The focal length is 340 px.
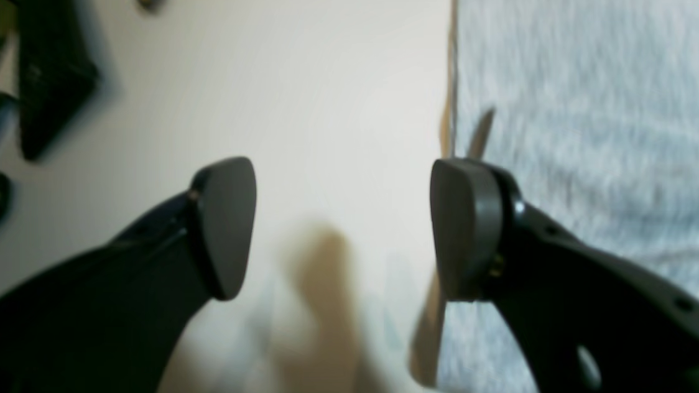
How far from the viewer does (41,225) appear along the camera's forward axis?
1.063ft

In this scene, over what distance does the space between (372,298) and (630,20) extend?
0.607ft

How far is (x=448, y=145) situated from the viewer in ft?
0.604

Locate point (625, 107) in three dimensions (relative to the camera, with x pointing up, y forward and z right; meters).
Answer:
(0.040, 0.149, 0.123)

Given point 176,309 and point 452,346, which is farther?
point 452,346

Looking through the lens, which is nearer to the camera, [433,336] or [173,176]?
[433,336]

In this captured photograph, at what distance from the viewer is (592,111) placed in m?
0.154

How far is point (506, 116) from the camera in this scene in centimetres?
16.8

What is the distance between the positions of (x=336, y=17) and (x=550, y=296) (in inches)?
9.24

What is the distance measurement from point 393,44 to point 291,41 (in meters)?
0.084

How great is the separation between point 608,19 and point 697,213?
0.099m

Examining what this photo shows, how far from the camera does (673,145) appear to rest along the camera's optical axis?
0.138 m

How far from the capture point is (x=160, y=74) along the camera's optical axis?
1.011ft

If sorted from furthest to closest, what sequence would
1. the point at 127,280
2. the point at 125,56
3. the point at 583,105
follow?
the point at 125,56 > the point at 583,105 > the point at 127,280

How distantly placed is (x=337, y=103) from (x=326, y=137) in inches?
0.96

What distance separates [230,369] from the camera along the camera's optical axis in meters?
0.211

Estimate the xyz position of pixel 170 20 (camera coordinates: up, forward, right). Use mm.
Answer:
(171, 327, -174)

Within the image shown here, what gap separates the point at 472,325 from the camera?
0.156 meters

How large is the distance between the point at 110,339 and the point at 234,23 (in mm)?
289

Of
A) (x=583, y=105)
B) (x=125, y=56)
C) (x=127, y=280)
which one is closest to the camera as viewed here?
(x=127, y=280)

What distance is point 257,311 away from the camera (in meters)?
0.211

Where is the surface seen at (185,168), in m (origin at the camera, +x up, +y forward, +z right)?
(0.021, 0.262, -0.127)

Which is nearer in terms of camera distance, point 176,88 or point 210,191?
point 210,191
